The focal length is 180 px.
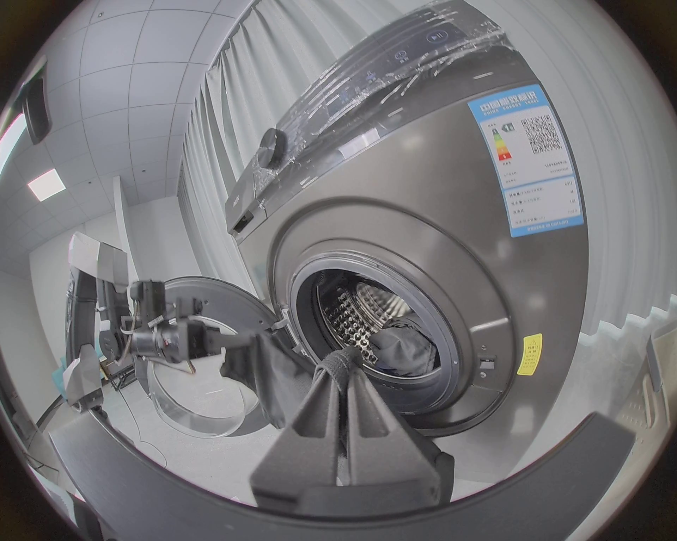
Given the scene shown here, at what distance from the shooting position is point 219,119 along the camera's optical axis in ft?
3.479

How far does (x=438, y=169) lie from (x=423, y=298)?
0.127m

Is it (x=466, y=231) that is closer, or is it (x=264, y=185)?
(x=466, y=231)

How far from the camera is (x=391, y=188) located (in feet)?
0.521

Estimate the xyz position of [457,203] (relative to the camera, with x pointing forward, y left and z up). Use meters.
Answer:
(0.129, -0.097, 0.054)

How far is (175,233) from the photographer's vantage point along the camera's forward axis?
296.1cm

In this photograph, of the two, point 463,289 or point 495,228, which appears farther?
point 463,289

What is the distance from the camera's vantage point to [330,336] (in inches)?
17.27

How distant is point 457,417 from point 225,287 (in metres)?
0.492

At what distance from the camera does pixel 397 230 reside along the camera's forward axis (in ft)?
0.583

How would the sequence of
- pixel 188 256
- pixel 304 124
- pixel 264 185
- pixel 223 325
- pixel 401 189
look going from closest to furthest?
pixel 401 189, pixel 304 124, pixel 264 185, pixel 223 325, pixel 188 256

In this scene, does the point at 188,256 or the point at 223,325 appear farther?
the point at 188,256

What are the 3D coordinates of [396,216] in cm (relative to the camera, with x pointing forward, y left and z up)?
(17.0, -5.6, 5.2)

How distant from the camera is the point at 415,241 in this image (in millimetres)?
170

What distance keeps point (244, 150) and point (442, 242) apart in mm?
1435

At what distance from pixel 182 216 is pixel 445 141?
4618mm

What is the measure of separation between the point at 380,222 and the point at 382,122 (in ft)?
0.321

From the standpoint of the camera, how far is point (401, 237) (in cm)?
17.8

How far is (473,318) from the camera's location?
0.515 ft

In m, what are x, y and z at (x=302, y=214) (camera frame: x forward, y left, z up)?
(0.251, 0.052, 0.078)

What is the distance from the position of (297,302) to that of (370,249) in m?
0.207

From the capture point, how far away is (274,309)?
1.386ft

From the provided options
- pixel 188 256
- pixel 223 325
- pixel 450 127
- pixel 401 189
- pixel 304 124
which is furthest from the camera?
pixel 188 256
